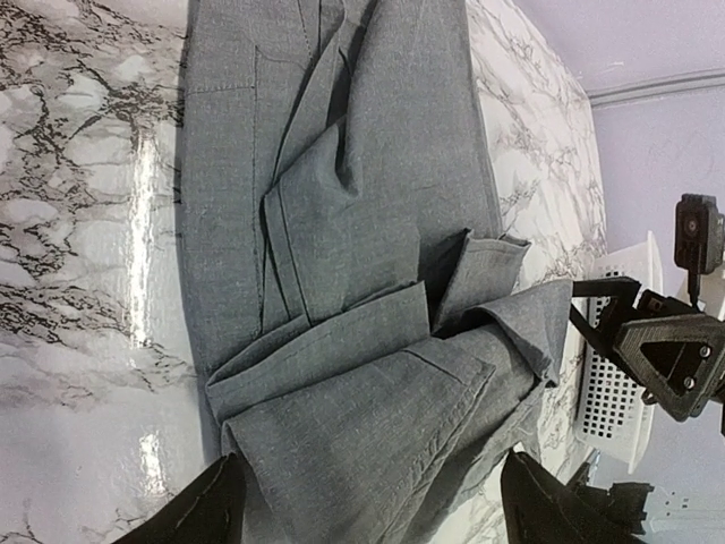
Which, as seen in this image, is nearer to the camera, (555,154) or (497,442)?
(497,442)

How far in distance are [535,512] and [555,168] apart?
46.0 centimetres

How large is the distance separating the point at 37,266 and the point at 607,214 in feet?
2.77

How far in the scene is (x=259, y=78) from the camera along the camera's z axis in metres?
0.16

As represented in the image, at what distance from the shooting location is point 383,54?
7.35 inches

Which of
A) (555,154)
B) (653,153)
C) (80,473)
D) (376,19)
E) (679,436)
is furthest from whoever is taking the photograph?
(653,153)

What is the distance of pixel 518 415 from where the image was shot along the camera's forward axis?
0.586ft

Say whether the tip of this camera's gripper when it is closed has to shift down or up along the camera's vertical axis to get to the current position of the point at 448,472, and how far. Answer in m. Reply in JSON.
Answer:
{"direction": "down", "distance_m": 0.030}

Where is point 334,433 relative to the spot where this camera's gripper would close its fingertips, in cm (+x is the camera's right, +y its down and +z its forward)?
(-1.4, 0.4, 4.2)

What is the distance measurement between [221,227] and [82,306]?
2.57 inches

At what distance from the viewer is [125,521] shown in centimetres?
11.5

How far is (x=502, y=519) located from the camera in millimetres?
336

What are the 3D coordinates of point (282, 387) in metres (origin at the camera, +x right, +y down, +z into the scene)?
(-0.036, 0.045, 0.153)

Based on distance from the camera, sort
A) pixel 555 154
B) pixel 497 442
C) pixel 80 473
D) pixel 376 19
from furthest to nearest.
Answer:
pixel 555 154
pixel 376 19
pixel 497 442
pixel 80 473

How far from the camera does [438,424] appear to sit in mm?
147

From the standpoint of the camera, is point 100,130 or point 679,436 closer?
point 100,130

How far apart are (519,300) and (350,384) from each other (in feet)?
0.38

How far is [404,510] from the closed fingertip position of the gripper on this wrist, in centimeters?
5.1

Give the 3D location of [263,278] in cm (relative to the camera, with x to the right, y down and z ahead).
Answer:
(-4.5, -0.1, 15.9)

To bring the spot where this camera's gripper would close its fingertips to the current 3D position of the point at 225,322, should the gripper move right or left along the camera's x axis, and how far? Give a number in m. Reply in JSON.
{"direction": "left", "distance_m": 0.059}

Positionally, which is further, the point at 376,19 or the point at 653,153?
the point at 653,153

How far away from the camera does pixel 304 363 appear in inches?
6.25

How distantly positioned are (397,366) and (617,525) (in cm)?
54.9

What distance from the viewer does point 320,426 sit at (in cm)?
13.6

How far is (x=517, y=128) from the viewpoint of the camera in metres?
0.36

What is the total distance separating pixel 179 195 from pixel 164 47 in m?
0.07

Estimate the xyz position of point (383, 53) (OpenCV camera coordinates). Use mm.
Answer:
(8, -125, 187)
